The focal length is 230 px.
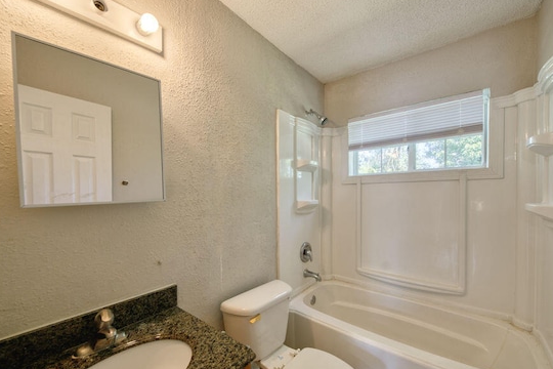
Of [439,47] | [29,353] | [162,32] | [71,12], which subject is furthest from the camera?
[439,47]

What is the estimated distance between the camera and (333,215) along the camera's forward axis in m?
2.24

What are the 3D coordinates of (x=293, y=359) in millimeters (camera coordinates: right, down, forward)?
(97, 962, 1185)

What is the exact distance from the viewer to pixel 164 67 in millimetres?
1118

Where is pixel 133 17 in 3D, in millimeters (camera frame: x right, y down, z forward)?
(-594, -692, 1024)

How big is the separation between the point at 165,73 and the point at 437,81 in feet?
6.19

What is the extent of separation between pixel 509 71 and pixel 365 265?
69.2 inches

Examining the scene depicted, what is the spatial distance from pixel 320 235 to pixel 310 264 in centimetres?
31

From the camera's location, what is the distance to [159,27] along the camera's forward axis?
1.08 meters

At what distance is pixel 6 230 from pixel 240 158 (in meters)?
0.98

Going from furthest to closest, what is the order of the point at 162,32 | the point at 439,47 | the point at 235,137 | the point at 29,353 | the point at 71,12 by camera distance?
1. the point at 439,47
2. the point at 235,137
3. the point at 162,32
4. the point at 71,12
5. the point at 29,353

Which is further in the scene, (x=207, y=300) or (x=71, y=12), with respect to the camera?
(x=207, y=300)

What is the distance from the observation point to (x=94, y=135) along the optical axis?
0.90 m

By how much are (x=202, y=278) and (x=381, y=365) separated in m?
1.12

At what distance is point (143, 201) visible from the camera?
0.99 meters

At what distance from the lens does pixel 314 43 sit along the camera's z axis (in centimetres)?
171

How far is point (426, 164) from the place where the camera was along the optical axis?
71.3 inches

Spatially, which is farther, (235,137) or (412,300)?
(412,300)

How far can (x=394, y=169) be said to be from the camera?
1.96 m

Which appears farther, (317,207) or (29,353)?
(317,207)

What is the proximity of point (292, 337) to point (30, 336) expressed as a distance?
1410 mm

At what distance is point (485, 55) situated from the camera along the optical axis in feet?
5.15

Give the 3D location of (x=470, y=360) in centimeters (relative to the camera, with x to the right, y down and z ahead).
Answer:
(133, 121, 142)
